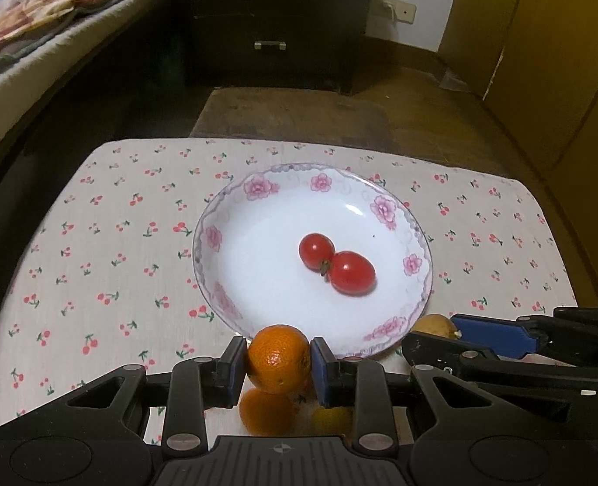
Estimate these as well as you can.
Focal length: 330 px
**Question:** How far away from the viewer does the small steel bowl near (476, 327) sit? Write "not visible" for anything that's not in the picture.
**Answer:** not visible

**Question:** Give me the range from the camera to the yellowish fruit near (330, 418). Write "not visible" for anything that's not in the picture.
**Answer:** 182 mm

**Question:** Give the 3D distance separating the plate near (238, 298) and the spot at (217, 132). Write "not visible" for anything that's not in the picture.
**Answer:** 254 mm

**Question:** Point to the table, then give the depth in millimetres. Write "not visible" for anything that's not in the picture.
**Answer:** (107, 255), 255 mm

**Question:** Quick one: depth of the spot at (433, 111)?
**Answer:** 1050 mm

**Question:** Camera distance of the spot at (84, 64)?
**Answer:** 371 mm

